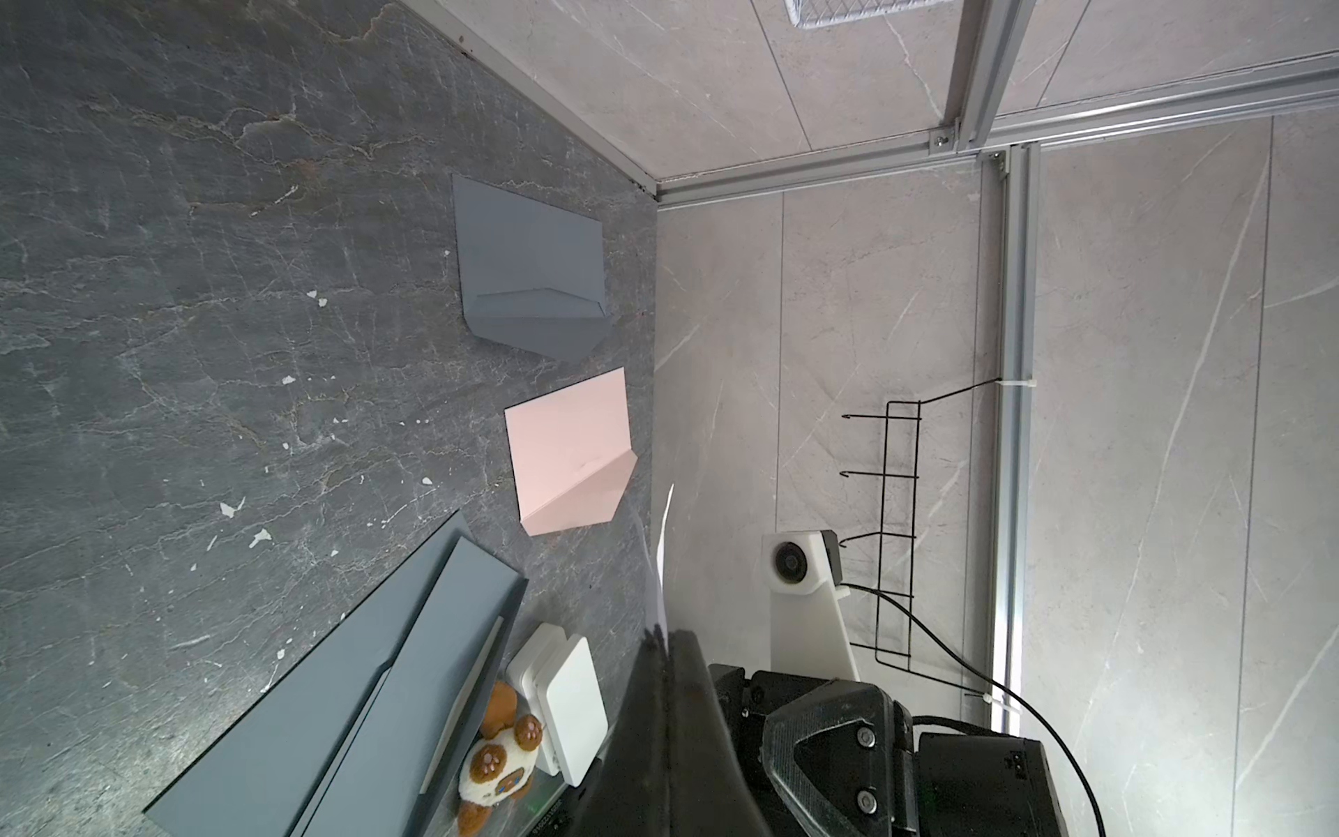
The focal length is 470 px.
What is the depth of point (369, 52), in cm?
33.2
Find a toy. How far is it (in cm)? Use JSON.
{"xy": [499, 759], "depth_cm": 40.9}
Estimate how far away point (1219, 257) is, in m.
0.500
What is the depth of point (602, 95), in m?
0.522
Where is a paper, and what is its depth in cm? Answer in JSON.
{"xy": [569, 434], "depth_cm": 54.1}
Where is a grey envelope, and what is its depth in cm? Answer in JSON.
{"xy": [527, 248], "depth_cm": 47.3}
